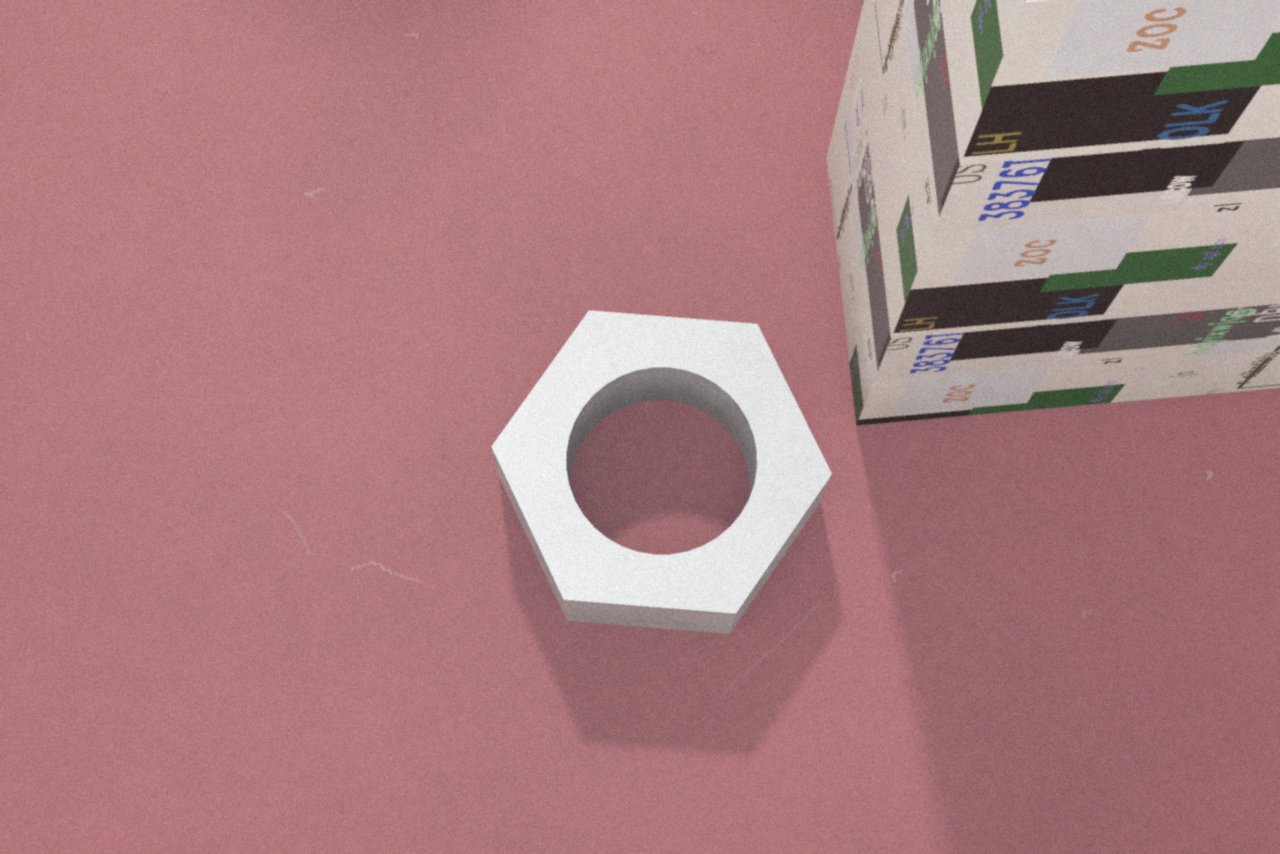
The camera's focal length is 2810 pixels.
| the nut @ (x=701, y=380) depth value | 37.1 centimetres. |
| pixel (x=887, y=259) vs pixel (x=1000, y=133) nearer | Pixel (x=1000, y=133). |
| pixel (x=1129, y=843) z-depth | 37.6 centimetres. |
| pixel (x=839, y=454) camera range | 38.7 centimetres. |
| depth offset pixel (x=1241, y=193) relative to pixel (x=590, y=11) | -11.3 centimetres. |
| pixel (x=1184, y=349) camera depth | 35.8 centimetres. |
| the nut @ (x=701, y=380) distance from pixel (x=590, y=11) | 6.2 centimetres. |
